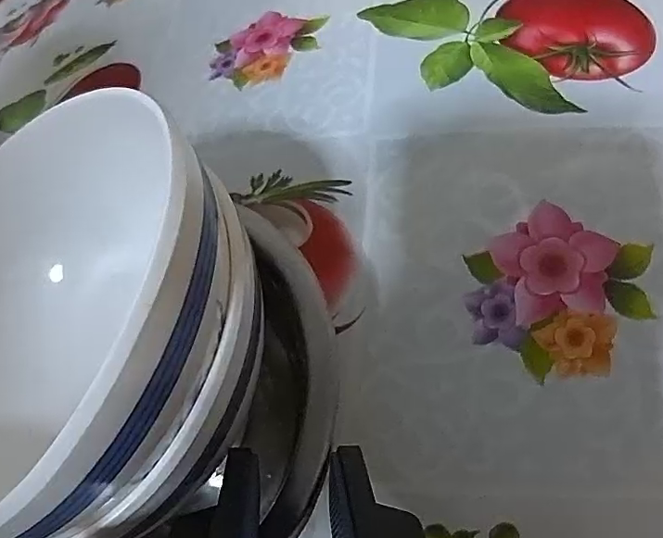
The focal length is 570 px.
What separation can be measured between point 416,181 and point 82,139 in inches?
4.28

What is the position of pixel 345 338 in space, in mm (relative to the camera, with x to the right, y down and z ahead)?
(4, 21, 172)

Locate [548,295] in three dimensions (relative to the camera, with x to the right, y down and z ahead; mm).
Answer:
(64, 7, 159)

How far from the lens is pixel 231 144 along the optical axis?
0.753 feet

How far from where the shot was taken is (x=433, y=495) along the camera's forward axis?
0.141 meters

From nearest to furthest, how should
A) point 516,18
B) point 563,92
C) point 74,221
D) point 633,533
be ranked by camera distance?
point 633,533 < point 74,221 < point 563,92 < point 516,18

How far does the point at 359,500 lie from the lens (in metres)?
0.094

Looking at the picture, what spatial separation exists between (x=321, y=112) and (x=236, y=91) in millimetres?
48

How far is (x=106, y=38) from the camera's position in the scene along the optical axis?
0.319 metres

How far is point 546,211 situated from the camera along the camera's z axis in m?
0.172

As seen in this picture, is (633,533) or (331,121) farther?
(331,121)

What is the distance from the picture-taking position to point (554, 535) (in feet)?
0.415

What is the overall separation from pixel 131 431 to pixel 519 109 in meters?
0.171

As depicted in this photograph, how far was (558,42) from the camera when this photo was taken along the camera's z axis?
0.205 m

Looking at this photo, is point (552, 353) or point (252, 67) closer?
point (552, 353)

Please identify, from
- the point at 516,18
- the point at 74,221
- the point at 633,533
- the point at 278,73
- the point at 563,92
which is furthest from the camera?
the point at 278,73

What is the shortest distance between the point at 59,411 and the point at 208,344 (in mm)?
77

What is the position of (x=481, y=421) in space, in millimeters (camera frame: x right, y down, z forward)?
(41, 41, 148)

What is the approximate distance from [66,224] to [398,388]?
104mm

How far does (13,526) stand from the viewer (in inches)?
3.07

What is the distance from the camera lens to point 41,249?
0.145 metres

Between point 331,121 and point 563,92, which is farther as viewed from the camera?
point 331,121
